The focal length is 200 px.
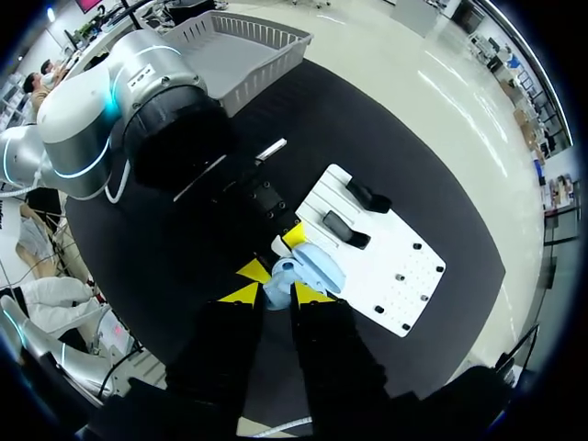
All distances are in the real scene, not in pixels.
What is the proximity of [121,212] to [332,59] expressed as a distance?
54.0 centimetres

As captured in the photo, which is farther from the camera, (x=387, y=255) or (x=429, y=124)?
(x=429, y=124)

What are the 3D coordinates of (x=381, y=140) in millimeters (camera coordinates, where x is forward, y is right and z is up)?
(294, 174, 132)

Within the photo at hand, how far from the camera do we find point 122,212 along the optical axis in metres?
0.27

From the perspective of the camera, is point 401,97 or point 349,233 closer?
point 349,233

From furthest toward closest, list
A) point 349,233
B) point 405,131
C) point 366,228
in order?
point 405,131, point 366,228, point 349,233

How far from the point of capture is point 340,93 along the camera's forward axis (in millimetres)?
306

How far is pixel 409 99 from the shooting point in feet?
1.04

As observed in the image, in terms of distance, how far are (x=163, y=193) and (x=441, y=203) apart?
0.50 m

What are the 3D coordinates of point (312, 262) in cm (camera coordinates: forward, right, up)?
(13.1, 2.1, -3.3)

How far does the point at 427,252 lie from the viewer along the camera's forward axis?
0.27 m

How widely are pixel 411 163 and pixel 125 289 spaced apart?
1.883ft

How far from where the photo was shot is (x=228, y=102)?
0.25 metres

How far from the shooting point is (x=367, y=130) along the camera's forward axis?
29.6cm

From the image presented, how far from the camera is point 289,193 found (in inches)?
10.93

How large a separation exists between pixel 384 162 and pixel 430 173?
11.2 cm

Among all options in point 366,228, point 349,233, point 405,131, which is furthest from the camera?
point 405,131

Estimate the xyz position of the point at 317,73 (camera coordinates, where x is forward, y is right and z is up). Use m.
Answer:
(0.313, 0.069, 0.284)

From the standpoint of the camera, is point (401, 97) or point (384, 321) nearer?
point (384, 321)

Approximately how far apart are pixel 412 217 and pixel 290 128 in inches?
9.87

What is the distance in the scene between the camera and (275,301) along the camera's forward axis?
0.11m

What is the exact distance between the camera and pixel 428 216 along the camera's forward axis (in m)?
0.28

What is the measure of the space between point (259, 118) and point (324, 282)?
0.27 meters
